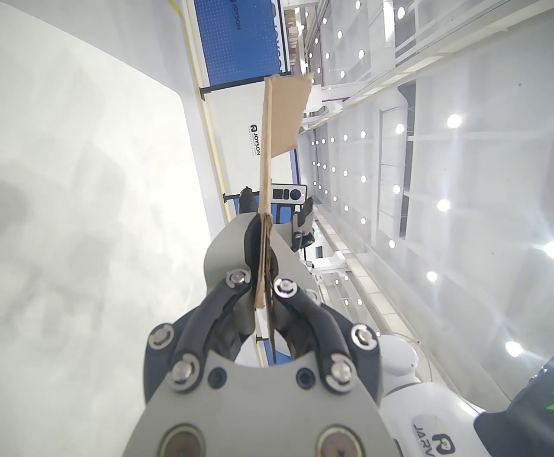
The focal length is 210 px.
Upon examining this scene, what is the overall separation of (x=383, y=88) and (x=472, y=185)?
3.234 meters

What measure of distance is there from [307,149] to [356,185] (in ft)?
7.154

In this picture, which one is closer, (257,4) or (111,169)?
(111,169)

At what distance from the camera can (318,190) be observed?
788.7 cm

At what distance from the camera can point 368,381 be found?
0.196ft

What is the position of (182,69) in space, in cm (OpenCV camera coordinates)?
(-88.4, -176.5, 214.9)

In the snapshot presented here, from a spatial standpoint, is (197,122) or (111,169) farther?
(197,122)

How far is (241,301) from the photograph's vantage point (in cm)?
8.4

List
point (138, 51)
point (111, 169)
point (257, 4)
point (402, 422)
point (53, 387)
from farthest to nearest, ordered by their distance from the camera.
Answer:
1. point (257, 4)
2. point (138, 51)
3. point (402, 422)
4. point (111, 169)
5. point (53, 387)

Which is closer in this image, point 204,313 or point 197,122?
point 204,313

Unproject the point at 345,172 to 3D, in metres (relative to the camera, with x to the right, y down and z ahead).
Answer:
(2.809, -2.063, 7.133)

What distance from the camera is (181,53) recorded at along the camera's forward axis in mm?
2132

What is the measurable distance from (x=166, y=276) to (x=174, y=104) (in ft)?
1.425

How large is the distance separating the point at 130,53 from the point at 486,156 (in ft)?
15.274

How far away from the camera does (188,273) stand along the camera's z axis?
0.525 meters

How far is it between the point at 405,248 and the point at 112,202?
19.231ft

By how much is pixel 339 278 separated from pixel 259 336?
11.749ft

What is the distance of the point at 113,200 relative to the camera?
30.0 centimetres

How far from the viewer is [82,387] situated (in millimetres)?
213

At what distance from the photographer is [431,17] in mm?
3101

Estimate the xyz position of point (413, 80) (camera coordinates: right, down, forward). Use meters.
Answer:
(3.195, -3.253, 4.168)

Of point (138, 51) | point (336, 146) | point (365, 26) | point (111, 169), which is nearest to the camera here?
point (111, 169)

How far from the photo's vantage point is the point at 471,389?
3278 mm
